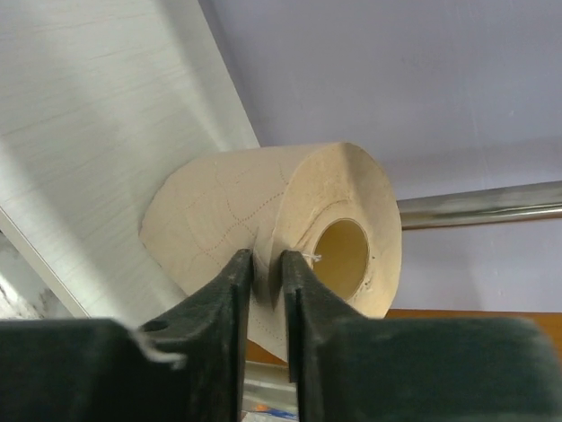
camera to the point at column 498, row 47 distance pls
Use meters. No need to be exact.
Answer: 0.23 m
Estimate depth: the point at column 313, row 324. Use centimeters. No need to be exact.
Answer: 7 cm
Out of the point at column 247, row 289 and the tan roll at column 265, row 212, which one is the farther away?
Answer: the tan roll at column 265, row 212
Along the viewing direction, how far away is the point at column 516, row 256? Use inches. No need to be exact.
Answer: 12 in
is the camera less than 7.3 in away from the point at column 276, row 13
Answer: no
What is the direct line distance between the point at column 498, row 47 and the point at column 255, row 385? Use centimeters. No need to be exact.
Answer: 25 cm
